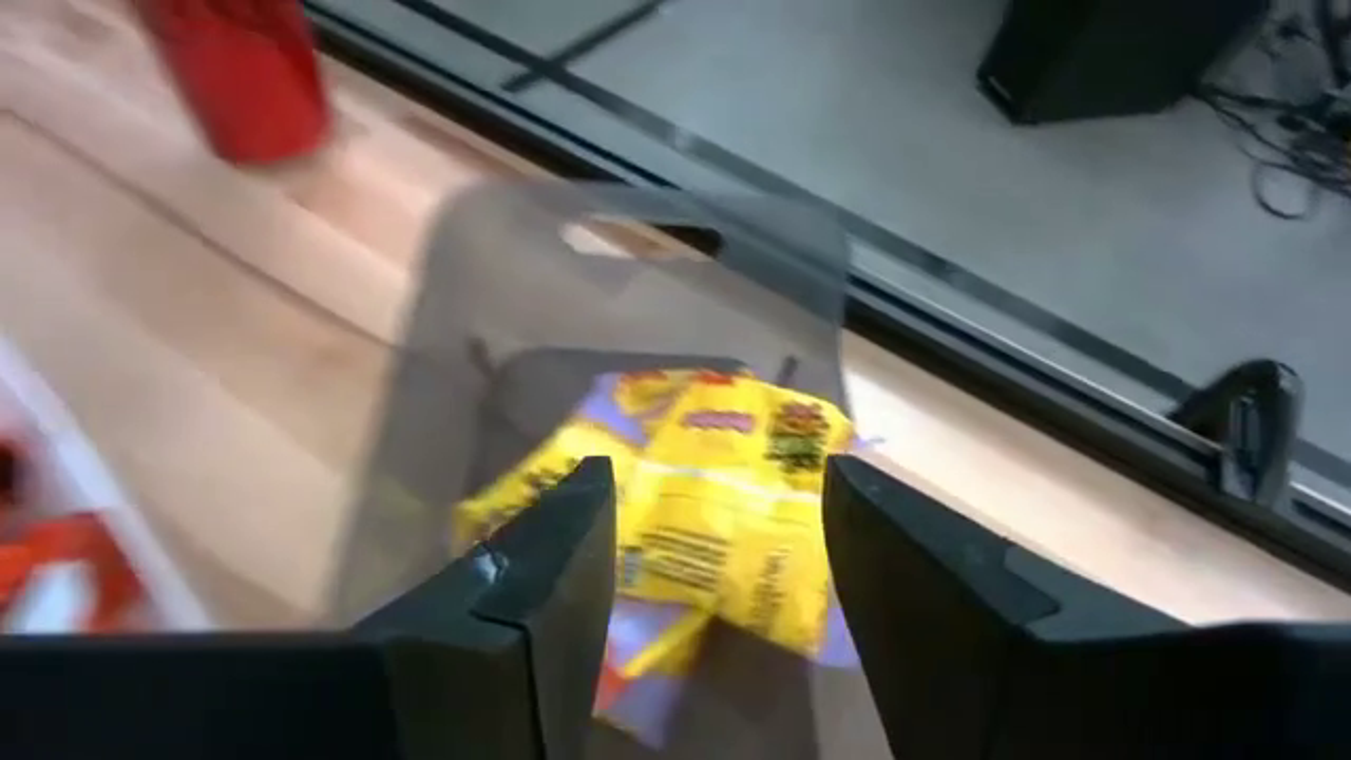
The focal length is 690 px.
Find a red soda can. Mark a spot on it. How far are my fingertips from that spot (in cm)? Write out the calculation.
Where the fingertips would meet: at (738, 493), depth ≈ 10.9 cm
Red soda can: at (233, 43), depth ≈ 28.9 cm
Ahead = object depth − fingertip depth = 28.9 − 10.9 = 18.0 cm
Right of the fingertips ≈ -19.6 cm
Down from the fingertips ≈ -15.9 cm
Distance = √(ahead² + right² + down²) = √(18.0² + (-19.6)² + (-15.9)²) = 31.0 cm
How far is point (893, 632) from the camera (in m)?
0.09
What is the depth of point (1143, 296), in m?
1.65
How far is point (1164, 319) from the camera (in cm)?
161.0
